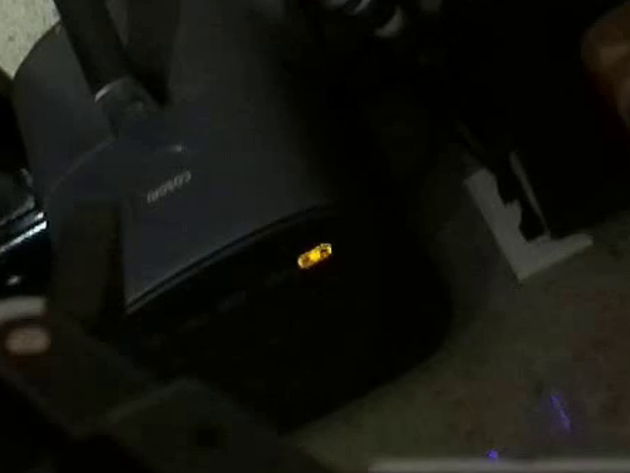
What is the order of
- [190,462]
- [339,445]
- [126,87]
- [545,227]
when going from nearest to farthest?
[190,462] → [126,87] → [545,227] → [339,445]

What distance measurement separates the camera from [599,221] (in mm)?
864

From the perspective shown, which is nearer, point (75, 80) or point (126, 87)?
point (126, 87)

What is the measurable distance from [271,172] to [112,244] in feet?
1.832

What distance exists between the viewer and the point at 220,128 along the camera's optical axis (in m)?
0.721

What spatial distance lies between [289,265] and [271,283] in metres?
0.019

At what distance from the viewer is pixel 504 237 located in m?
0.940

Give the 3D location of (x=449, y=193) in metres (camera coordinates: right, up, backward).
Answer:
(0.122, 0.041, -0.974)

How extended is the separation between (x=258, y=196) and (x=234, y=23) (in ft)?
0.531

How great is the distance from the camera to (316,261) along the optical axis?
2.350 feet

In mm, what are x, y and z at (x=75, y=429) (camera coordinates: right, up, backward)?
(-23, -18, -97)

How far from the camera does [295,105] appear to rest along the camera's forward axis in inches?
29.18

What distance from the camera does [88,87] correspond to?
775 millimetres

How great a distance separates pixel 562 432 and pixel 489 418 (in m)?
0.058

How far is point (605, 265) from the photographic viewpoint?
0.903 metres

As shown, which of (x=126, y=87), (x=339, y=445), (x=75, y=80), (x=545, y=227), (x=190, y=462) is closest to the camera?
(x=190, y=462)

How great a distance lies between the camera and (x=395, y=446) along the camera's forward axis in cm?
89.7

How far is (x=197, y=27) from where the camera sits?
30.35 inches

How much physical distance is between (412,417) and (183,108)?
0.342 metres

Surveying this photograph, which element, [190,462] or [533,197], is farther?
[533,197]

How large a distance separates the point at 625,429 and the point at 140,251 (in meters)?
0.409

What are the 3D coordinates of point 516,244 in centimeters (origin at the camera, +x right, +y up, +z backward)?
(17.4, -0.5, -93.4)

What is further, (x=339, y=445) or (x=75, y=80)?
(x=339, y=445)
